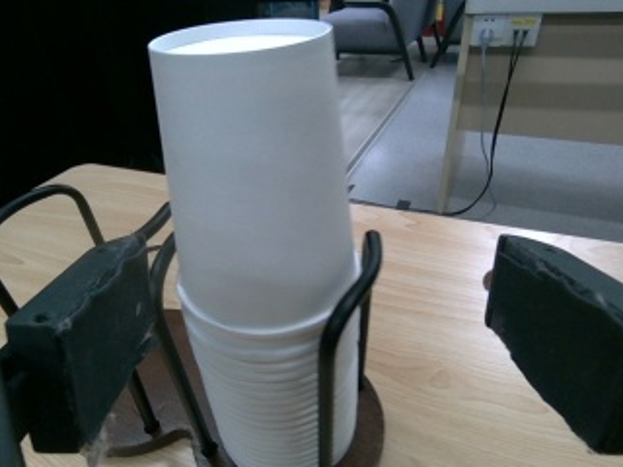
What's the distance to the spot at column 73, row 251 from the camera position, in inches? 15.6
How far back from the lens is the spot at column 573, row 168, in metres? 1.862
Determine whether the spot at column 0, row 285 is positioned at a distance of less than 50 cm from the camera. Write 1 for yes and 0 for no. 1
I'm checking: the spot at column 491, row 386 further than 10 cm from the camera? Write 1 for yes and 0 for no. 1
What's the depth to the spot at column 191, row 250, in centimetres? 14.2
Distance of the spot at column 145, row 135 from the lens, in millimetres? 1426
